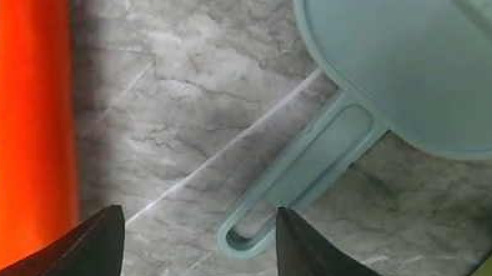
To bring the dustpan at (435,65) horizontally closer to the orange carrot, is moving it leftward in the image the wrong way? No.
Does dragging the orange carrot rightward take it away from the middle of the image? No.
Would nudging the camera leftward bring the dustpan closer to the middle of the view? No.
